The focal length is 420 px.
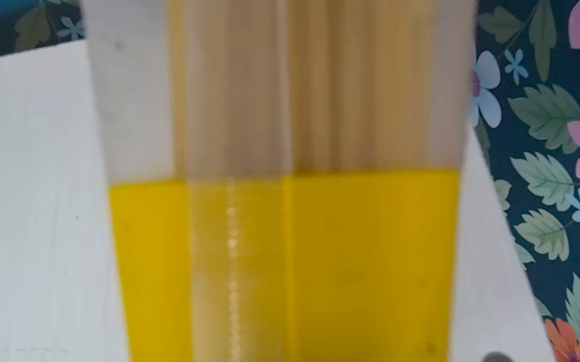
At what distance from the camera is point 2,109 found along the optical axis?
208 mm

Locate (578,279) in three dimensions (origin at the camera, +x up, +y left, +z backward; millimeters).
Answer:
(-77, -240, -351)

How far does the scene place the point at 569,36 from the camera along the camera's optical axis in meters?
0.28

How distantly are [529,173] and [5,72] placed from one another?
1.255 feet

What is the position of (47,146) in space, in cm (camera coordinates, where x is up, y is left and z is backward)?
(1.5, 11.3, -19.6)

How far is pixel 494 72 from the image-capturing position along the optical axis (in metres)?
0.36

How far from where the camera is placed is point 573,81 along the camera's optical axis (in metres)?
0.29

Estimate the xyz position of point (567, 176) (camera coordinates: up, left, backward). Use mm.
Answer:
(2, -209, -322)

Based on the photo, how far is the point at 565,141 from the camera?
12.28 inches

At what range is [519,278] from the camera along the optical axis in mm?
152

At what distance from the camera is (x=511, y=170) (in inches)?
15.17

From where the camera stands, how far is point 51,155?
0.19 m

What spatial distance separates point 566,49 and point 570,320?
233 mm

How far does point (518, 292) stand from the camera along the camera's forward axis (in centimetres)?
15.0
